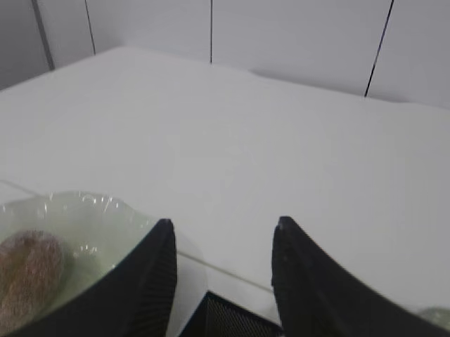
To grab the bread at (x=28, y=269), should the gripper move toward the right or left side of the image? Left
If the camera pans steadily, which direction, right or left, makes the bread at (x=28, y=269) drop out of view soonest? Right
